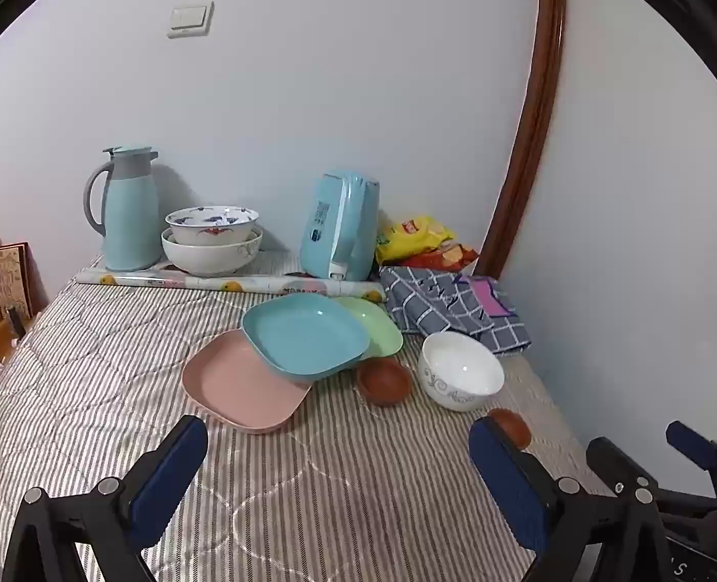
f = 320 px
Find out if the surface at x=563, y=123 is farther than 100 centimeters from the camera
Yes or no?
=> no
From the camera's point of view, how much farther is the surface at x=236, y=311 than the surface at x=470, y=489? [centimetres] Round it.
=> Something like 19 centimeters.
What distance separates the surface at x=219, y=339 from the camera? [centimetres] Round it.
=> Roughly 37 centimeters.
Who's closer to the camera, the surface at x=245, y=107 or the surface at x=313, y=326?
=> The surface at x=313, y=326 is in front.
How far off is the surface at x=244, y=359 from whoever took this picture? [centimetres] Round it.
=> Depth: 38 centimeters.
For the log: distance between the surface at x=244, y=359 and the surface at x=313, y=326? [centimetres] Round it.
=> About 10 centimeters.
